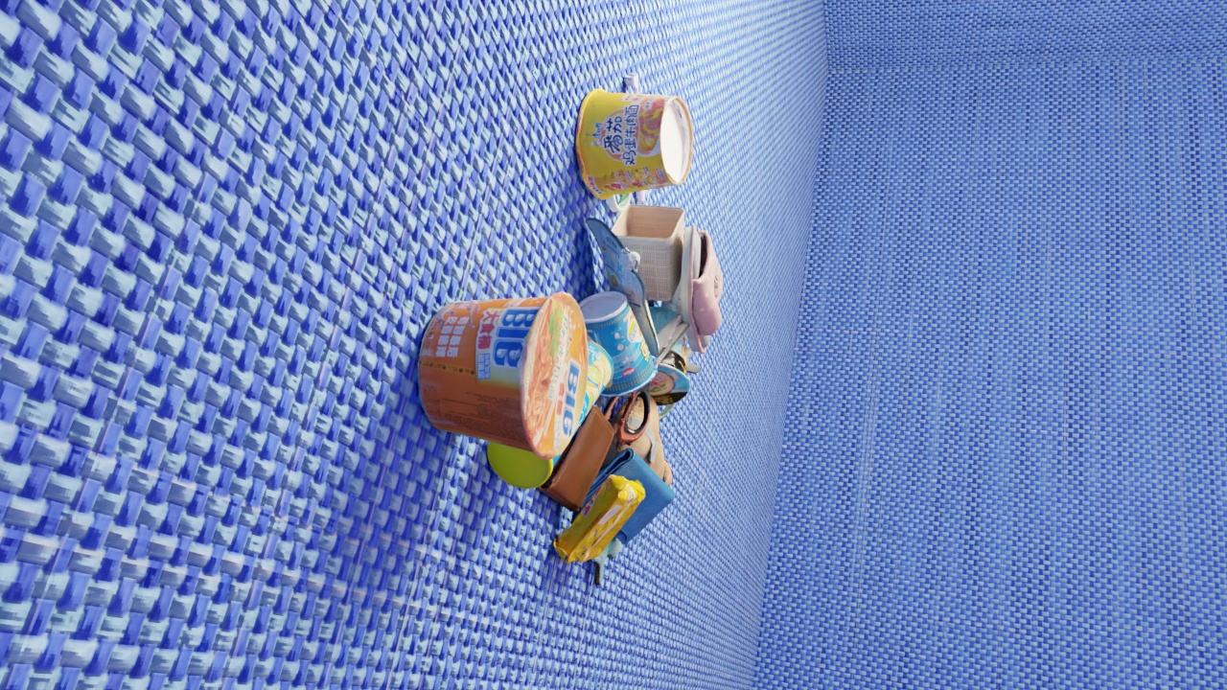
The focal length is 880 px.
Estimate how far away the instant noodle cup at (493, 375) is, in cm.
79.8
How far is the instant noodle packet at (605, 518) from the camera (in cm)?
111.8
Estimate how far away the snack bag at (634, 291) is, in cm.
114.6
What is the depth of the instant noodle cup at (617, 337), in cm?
112.2
